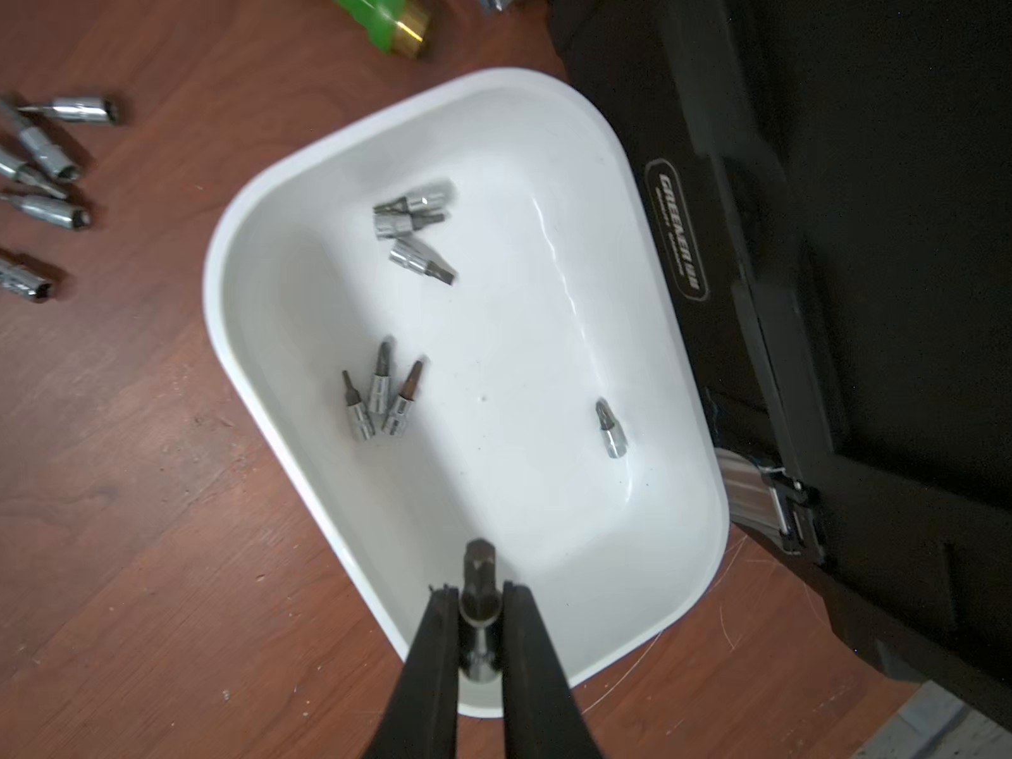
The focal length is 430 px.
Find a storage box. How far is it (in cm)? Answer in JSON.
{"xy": [221, 295], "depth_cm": 14.4}
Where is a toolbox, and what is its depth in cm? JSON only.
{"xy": [914, 264], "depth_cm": 11.0}
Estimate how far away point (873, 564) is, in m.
0.163
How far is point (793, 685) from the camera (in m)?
0.347
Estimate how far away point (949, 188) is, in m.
0.097
